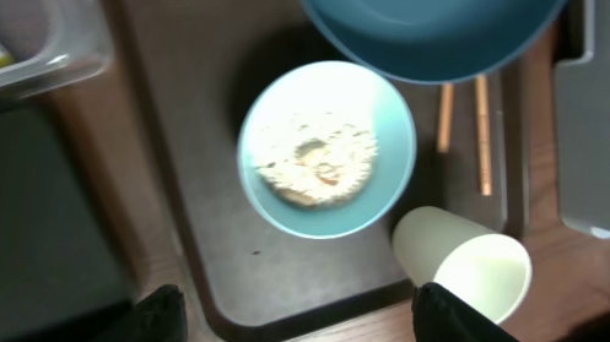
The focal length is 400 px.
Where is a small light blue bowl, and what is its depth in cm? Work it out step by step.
Location: (327, 85)
Edge pixels: (326, 61), (326, 238)
Size in pixels = 238 - 61 = 177 px
True size ~ 12.0 cm
Depth = focal length * true size / size in pixels = 400 * 12.0 / 177 = 27.1 cm
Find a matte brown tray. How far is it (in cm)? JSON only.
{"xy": [223, 30], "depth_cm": 27.6}
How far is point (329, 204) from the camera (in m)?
0.297
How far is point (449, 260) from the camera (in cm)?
26.4
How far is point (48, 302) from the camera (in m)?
0.290
